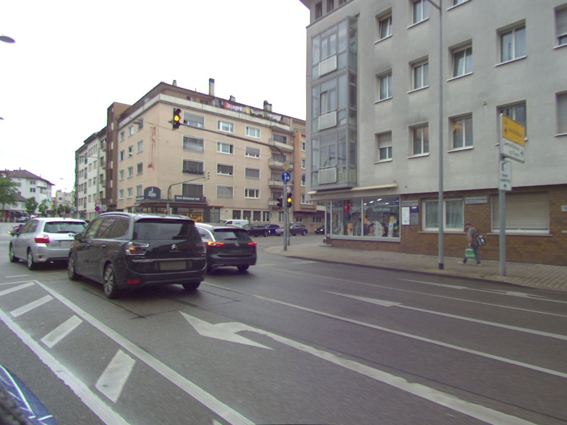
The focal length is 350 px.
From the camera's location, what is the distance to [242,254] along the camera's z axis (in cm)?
957

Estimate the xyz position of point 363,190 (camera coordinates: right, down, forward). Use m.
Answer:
(4.11, -1.12, 17.96)

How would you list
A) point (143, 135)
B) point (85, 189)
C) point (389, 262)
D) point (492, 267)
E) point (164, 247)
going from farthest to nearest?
point (85, 189), point (143, 135), point (389, 262), point (492, 267), point (164, 247)

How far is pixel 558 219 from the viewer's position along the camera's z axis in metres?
11.8

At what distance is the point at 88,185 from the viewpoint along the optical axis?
2767 inches

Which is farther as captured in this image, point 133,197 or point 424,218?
point 133,197

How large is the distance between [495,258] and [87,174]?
244 ft

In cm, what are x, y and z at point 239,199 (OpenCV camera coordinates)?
(-595, -167, 4795)

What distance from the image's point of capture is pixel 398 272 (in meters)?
11.8

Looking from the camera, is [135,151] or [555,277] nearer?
[555,277]

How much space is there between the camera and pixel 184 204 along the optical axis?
43.0 m

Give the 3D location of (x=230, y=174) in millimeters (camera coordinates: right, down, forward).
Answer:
(-7136, -5020, 48041)

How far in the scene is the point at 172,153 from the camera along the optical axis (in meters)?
42.3

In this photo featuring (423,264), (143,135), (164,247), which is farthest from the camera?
(143,135)

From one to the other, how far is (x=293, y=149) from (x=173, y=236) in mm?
48447

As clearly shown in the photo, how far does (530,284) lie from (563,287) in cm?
70

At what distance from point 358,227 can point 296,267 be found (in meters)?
7.50

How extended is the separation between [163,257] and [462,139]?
42.9 feet

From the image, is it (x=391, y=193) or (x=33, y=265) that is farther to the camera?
(x=391, y=193)

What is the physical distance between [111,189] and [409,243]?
5159 cm

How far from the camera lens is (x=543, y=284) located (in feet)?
29.6

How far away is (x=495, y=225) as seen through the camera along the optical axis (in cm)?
1348

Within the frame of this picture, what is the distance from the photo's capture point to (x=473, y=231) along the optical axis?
12.3 m
